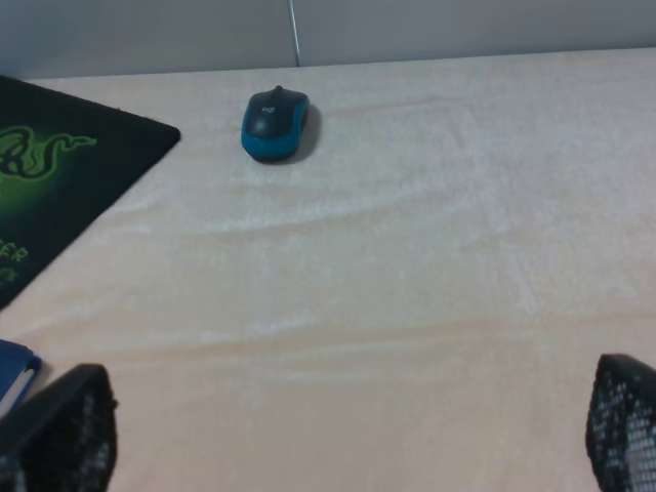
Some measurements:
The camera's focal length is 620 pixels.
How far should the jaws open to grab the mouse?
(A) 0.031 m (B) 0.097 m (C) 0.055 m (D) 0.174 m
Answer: (C) 0.055 m
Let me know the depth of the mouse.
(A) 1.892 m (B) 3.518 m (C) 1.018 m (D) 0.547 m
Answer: (D) 0.547 m
